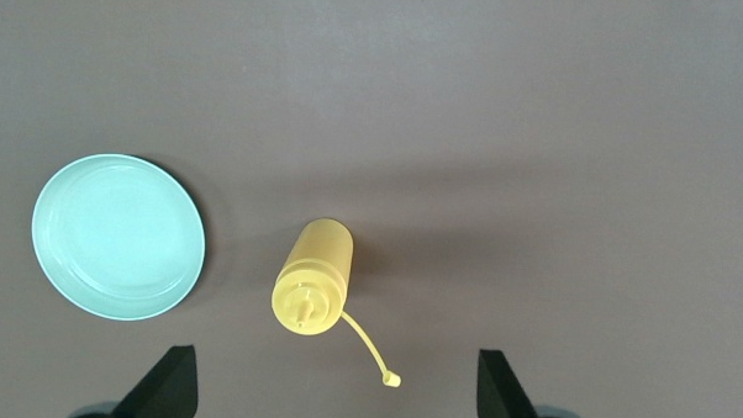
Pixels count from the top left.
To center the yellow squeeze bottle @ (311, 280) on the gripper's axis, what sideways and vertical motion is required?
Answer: 39 millimeters left / 47 millimeters down
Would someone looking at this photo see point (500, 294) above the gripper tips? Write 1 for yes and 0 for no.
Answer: 1
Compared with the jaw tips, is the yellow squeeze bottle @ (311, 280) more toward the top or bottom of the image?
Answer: top
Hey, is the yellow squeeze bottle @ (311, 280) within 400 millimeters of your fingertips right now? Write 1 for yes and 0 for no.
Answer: 1
